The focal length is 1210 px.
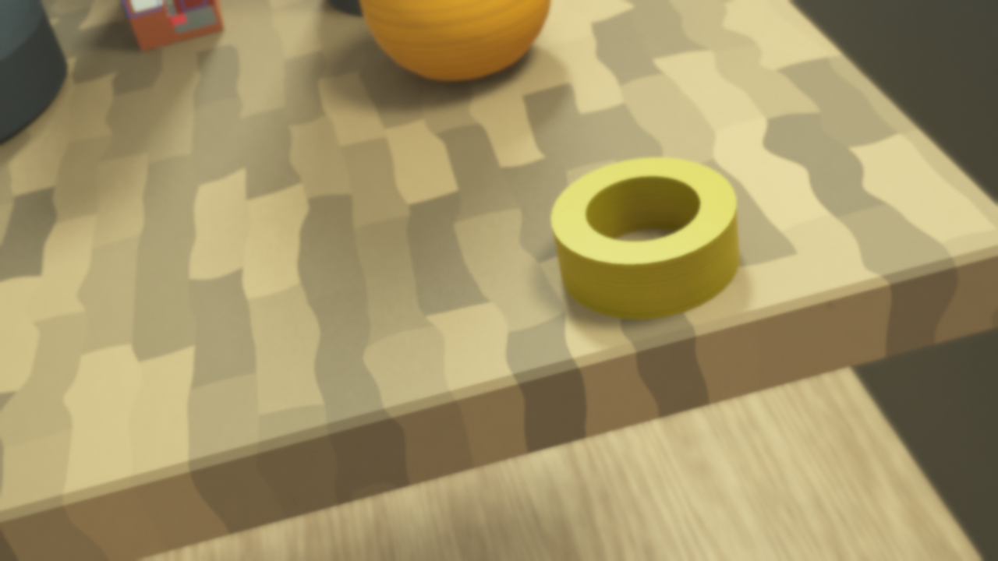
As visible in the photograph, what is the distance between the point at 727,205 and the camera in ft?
1.079

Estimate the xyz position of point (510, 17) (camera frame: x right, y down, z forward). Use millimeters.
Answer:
(4, -91, 419)

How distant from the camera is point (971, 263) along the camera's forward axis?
1.067ft

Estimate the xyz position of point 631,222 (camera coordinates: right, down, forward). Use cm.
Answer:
(3.9, -1.7, 35.7)

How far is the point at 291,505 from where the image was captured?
32.7 cm

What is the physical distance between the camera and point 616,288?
0.322 meters

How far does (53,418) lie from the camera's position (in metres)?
0.336

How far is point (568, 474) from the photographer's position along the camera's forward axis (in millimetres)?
1300

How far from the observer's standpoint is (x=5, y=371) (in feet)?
1.174

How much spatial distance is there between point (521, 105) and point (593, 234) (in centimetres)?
11.5

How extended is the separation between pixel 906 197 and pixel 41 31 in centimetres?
34.4

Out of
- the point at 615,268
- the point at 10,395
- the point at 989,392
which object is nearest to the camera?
the point at 615,268

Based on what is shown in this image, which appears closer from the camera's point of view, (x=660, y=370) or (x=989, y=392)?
(x=660, y=370)

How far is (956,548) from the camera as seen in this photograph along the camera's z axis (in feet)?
3.741

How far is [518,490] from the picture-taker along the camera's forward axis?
1.295 metres

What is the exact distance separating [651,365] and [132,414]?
0.142 metres

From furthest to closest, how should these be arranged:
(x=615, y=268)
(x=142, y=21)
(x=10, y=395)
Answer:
(x=142, y=21)
(x=10, y=395)
(x=615, y=268)

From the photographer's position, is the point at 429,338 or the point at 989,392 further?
the point at 989,392

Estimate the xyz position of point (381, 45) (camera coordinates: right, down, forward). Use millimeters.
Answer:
(-43, -85, 439)

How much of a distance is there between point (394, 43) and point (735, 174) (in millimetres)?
133

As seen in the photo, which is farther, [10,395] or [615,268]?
[10,395]

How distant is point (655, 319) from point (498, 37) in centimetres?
14.2
